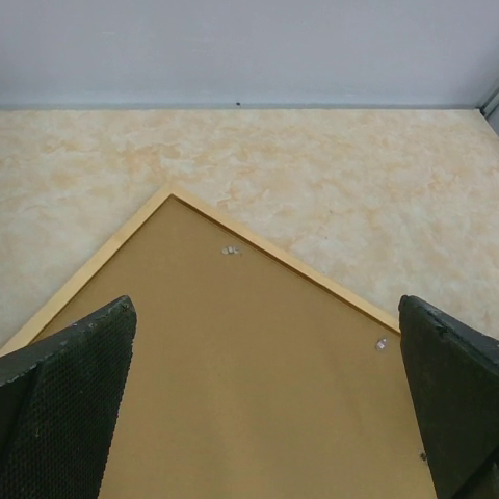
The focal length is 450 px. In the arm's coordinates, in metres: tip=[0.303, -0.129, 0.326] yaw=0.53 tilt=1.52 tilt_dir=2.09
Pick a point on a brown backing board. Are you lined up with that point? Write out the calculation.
Brown backing board: at (267, 408)
Where the gripper would land if lowered vertically: (170, 480)
Error right in the picture: about 0.085 m
Error up in the picture: about 0.070 m
Picture right, in the arm's axes = (cos(yaw), sin(yaw)) = (cos(0.53), sin(0.53)) = (0.863, 0.506)
Picture up, in the arm's axes = (-sin(yaw), cos(yaw)) = (-0.506, 0.863)
Move = error right * picture right + error up * picture up = 0.085 * (0.863, 0.506) + 0.070 * (-0.506, 0.863) = (0.038, 0.103) m
Target = tip + move = (0.303, -0.129) + (0.038, 0.103) = (0.341, -0.026) m
Distance to move = sqrt(0.038^2 + 0.103^2) = 0.110 m
Lined up (within 0.02 m)? 0.110 >= 0.02, so no
